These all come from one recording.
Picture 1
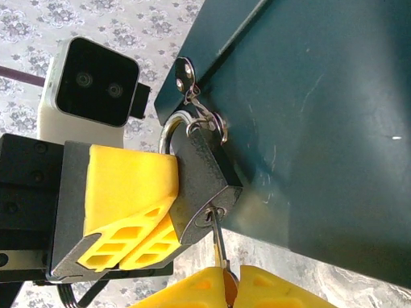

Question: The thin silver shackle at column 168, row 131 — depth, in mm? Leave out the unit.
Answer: 131

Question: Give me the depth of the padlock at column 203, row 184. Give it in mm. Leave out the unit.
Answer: 107

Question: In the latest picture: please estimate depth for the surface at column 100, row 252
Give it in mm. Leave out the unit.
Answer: 124

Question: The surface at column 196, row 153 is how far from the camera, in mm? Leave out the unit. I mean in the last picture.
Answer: 113

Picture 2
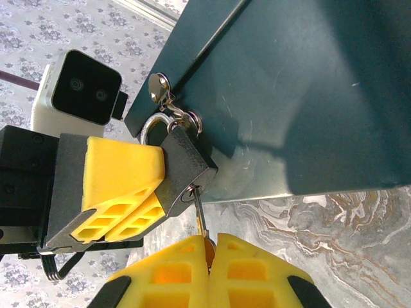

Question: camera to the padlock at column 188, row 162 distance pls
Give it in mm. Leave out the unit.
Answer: 107

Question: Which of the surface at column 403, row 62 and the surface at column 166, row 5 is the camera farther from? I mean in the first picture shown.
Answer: surface at column 166, row 5

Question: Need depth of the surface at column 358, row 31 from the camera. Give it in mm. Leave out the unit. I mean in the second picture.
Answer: 61

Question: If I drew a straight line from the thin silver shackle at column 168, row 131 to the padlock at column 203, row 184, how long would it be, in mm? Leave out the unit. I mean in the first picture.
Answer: 34

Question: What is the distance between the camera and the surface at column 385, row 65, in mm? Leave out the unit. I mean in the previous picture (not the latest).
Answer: 65

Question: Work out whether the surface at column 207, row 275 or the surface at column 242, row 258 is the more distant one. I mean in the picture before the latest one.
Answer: surface at column 242, row 258

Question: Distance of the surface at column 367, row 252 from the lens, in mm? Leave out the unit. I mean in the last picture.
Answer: 141

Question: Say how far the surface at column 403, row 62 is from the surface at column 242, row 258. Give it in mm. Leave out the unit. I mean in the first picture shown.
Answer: 318

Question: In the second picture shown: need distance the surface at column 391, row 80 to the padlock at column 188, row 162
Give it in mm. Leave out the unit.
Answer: 73

